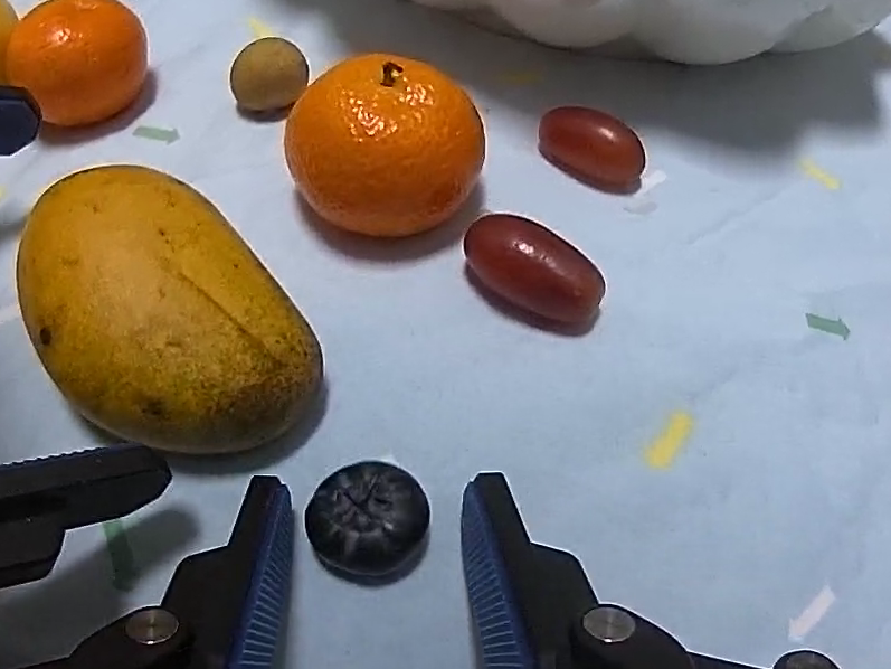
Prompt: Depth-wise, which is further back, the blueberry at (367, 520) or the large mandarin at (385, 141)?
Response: The large mandarin

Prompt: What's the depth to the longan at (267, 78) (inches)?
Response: Roughly 7.3 in

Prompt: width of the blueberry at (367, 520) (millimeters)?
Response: Roughly 22 mm

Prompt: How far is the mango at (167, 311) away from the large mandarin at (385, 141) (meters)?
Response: Roughly 0.060 m

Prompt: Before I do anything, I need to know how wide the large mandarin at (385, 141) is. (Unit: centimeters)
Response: Roughly 4.7 cm

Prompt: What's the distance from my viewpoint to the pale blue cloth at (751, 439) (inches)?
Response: Roughly 5.2 in

